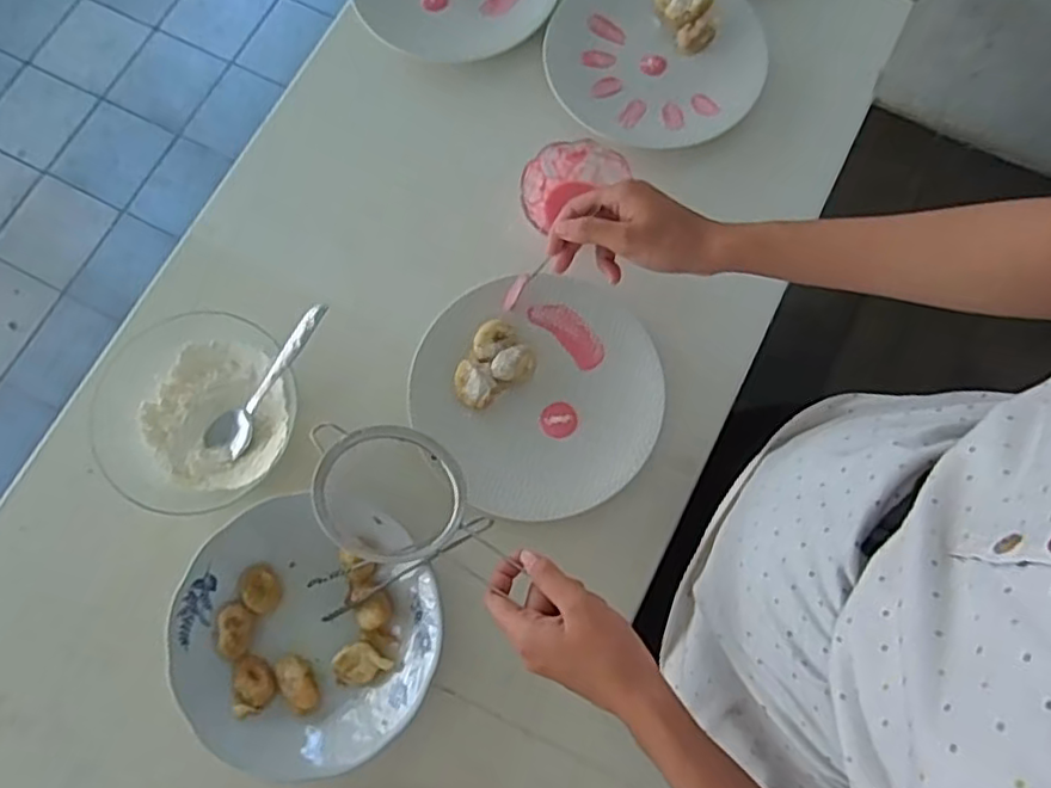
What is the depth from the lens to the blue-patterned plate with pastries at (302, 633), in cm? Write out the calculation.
Edges: (304, 493), (304, 780)
Physical span parallel to the image plane ≈ 21.3 cm
Span in pixels = 780 − 493 = 287 px
Focal length ≈ 730 px
Distance from the camera = focal length × physical span ÷ span in pixels = 730 × 21.3 ÷ 287 = 54.2 cm
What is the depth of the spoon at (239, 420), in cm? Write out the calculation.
Edges: (327, 305), (211, 450)
Physical span parallel to the image plane ≈ 14.9 cm
Span in pixels = √((327 − 211)² + (450 − 305)²) = 186 px
Distance from the camera = focal length × physical span ÷ span in pixels = 730 × 14.9 ÷ 186 = 58.5 cm
